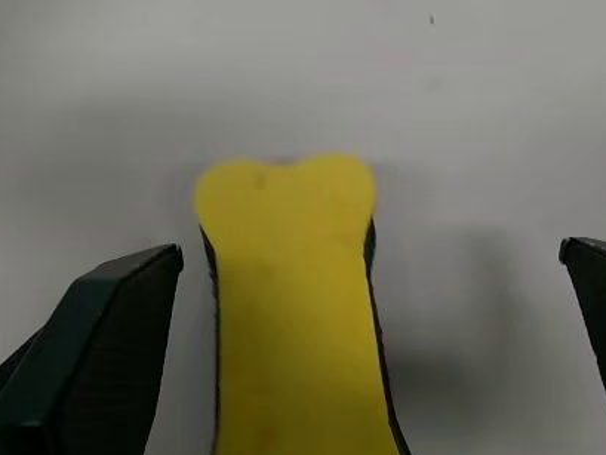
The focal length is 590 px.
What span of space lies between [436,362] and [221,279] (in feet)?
0.151

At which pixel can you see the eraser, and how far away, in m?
(301, 349), 0.103 m

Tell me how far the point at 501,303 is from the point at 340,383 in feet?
0.138

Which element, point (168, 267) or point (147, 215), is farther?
point (147, 215)

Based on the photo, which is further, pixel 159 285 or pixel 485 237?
pixel 485 237

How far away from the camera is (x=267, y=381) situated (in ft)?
0.330

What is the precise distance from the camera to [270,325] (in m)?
0.105

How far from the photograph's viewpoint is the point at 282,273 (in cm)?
10.9

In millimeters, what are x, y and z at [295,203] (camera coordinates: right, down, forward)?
(-1, -5, 116)

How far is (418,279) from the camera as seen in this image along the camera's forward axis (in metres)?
0.125

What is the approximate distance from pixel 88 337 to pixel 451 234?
3.33 inches

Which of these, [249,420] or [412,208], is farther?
[412,208]

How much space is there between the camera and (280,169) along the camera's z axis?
0.119m

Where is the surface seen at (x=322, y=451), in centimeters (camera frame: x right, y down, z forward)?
(0.3, 3.6, 9.6)

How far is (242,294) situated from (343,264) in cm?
2.0

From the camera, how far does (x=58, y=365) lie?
2.55 inches

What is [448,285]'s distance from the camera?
0.124m

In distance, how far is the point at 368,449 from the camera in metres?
0.096
